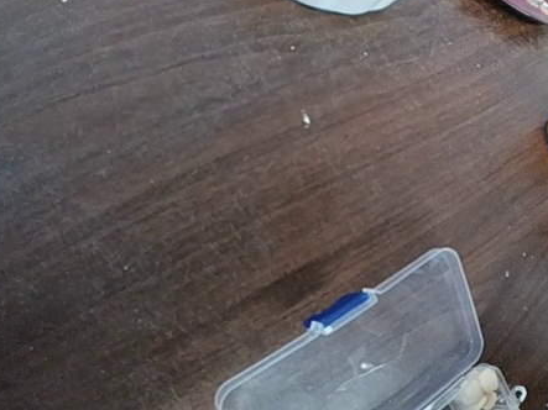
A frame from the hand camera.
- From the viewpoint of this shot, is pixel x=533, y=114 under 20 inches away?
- Yes.
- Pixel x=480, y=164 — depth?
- 247 millimeters.
